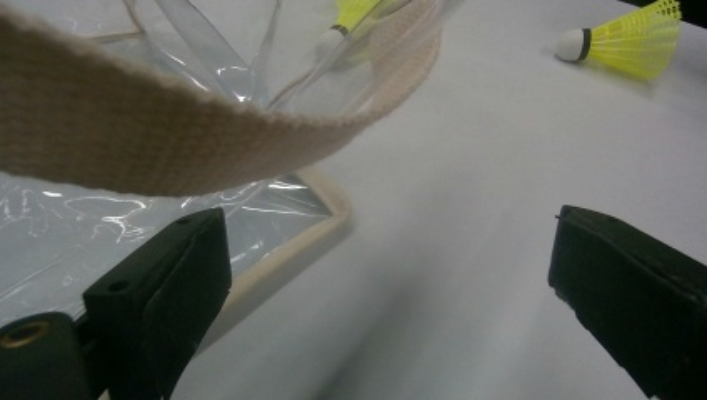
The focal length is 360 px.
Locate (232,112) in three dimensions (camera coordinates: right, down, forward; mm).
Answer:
(-14, -10, 42)

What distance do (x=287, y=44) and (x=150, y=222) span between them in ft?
0.638

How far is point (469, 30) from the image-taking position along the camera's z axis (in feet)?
1.149

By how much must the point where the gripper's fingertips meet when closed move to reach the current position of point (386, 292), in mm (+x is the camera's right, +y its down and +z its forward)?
(4, 33, 44)

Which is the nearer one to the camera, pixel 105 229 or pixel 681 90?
pixel 105 229

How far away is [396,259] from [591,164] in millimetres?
158

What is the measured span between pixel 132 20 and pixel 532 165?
327mm

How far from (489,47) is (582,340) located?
27.0 cm

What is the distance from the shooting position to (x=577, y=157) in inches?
9.30

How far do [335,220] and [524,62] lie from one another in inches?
10.11

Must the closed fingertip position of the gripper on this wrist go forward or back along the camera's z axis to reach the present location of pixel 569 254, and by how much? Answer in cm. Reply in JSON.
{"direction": "back", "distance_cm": 3.1}

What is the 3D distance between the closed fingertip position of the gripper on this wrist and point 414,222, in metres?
0.074

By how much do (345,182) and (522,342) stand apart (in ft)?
0.368

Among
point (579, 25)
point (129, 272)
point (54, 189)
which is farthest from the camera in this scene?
point (579, 25)

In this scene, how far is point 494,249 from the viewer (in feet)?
0.588

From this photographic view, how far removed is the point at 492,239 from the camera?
0.601ft

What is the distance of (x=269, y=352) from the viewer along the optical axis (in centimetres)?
13.5

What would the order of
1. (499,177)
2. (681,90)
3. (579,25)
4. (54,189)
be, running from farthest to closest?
(579,25) → (681,90) → (499,177) → (54,189)

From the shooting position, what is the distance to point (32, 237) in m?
0.155

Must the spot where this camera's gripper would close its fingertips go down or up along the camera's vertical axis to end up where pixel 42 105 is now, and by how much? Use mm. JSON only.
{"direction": "up", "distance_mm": 17}

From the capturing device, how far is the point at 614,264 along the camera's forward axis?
0.072m

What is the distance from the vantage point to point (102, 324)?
0.189 feet

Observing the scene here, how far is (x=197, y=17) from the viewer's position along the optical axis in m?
0.309

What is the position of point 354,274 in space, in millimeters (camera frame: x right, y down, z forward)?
(0, 33, 161)

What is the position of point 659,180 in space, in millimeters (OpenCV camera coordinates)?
(197, -12, 231)
